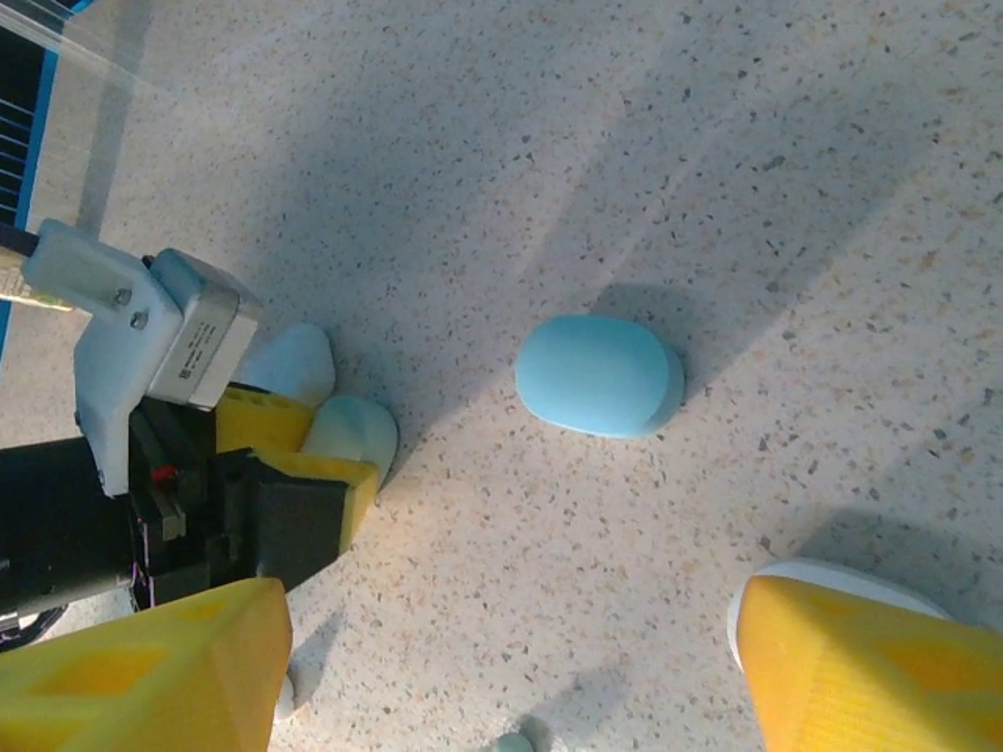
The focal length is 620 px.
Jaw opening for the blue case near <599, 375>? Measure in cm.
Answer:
4.1 centimeters
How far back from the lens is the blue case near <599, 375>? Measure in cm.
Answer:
The camera is 20.8 centimeters from the blue case near <599, 375>.
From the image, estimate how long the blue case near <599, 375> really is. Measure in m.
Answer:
0.062 meters.
